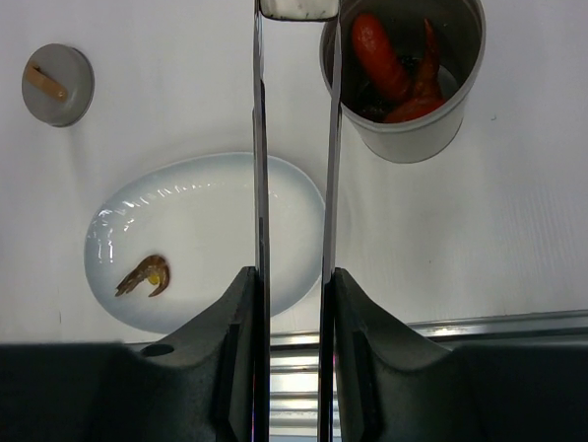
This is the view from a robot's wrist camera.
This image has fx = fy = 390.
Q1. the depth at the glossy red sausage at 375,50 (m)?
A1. approx. 0.288 meters

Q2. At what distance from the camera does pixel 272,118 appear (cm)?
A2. approx. 43.5 centimeters

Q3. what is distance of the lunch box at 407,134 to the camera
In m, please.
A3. approx. 0.266 meters

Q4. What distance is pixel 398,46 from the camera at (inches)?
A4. approx. 13.4 inches

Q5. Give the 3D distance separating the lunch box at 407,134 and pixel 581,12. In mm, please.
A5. approx. 231 millimeters

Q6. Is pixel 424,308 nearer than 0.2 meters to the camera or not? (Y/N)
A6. N

